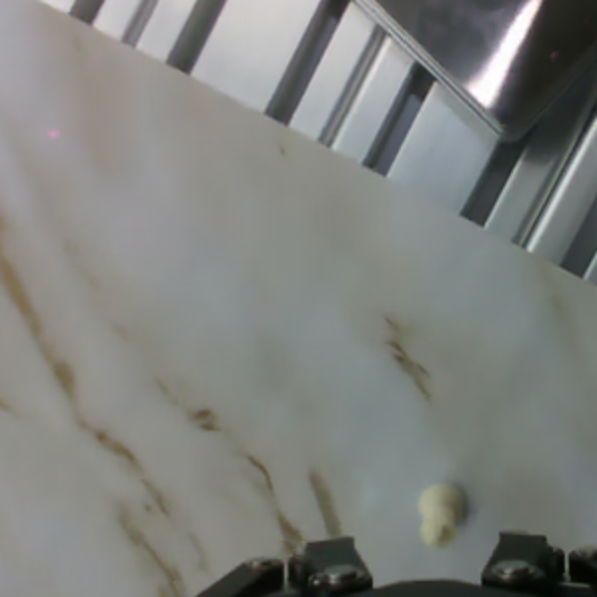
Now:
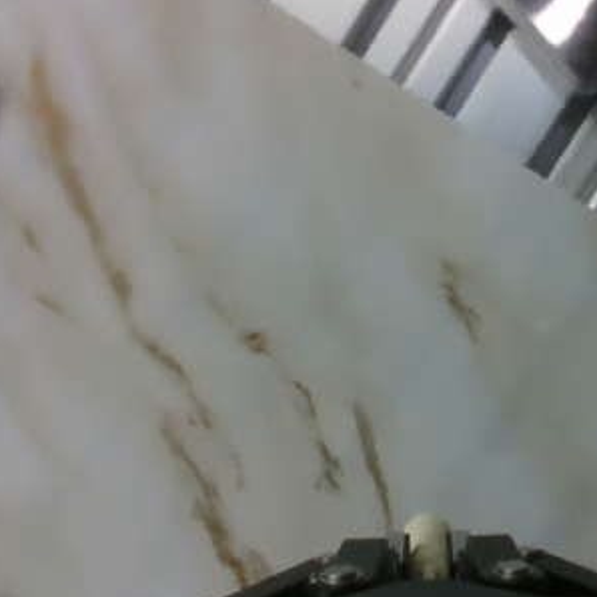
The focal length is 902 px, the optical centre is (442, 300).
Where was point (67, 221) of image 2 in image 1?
[6, 316]
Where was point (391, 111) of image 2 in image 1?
[322, 175]
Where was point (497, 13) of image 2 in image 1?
[417, 67]
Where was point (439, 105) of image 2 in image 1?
[369, 164]
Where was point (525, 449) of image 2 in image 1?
[489, 501]
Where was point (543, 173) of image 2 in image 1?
[479, 221]
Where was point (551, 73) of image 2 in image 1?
[477, 122]
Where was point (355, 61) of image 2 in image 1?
[281, 128]
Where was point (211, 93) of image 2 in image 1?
[140, 174]
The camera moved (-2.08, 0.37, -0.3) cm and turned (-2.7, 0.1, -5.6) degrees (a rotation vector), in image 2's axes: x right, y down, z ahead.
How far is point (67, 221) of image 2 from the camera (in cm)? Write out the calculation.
Match in image 1: (6, 316)
Lens distortion: small
Corrected for the turn = (6, 316) rotated by (2.7, -0.1, 5.6) degrees = (6, 231)
Shift in x = 6 - 67 = -61 px
Pixels from centre = 6 - 442 = -436 px
Depth = (focal length × move right - pixels from centre × move ahead) / shift = (902 × (-2.08) - (-436) × (-0.3)) / (-61) = (-1876.16 - 130.8) / (-61) = -2006.96 / (-61) = 32.9 cm
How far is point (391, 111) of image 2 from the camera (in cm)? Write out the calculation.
Match in image 1: (322, 175)
Lens distortion: small
Corrected for the turn = (322, 175) rotated by (2.7, -0.1, 5.6) degrees = (334, 120)
Shift in x = 334 - 391 = -57 px
Pixels from centre = 334 - 442 = -108 px
Depth = (focal length × move right - pixels from centre × move ahead) / shift = (902 × (-2.08) - (-108) × (-0.3)) / (-57) = (-1876.16 - 32.4) / (-57) = -1908.56 / (-57) = 33.5 cm
